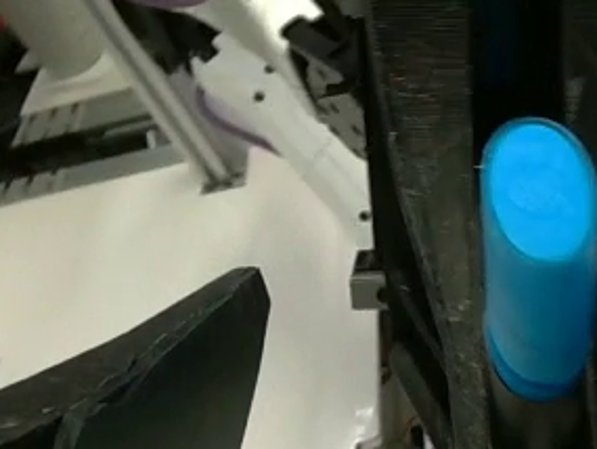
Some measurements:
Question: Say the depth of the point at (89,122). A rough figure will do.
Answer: Looks like 107 cm.

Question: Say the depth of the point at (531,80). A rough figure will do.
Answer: Looks like 18 cm.

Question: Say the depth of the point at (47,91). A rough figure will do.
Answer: Looks like 114 cm.

